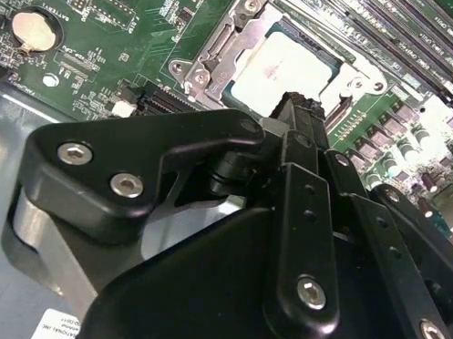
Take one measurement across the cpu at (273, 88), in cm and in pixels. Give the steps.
True size ≈ 4.3 cm
Endpoints: (257, 111), (304, 46)
Size in the image = √((304 - 257)² + (111 - 46)²) = 80 px
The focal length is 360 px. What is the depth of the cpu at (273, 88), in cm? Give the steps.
Depth = focal length × true size / size in the image = 360 × 4.3 / 80 = 19.4 cm
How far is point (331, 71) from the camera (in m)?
0.187
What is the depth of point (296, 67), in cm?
18.5
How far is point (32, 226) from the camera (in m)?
0.070
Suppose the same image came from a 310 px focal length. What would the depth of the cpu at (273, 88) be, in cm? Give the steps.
Depth = focal length × true size / size in the image = 310 × 4.3 / 80 = 16.7 cm
